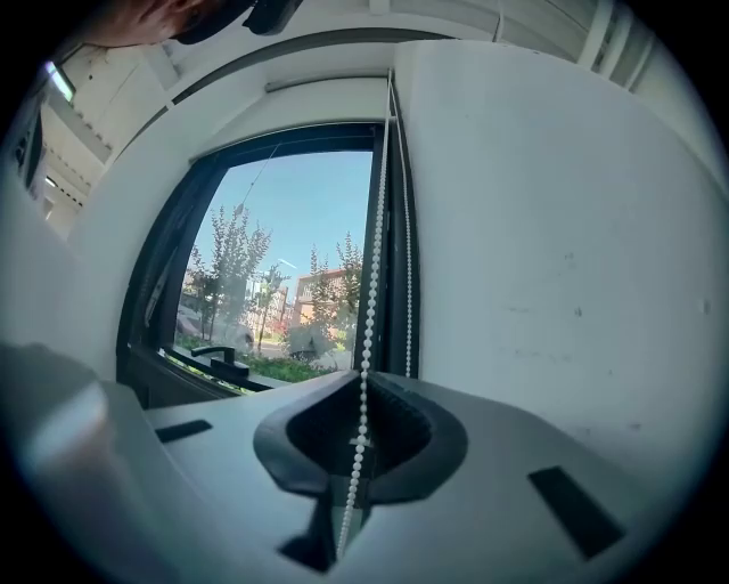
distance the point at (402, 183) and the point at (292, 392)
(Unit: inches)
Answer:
13.2 inches
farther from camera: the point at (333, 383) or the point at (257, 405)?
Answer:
the point at (333, 383)
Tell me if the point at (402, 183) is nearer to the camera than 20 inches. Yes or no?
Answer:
yes
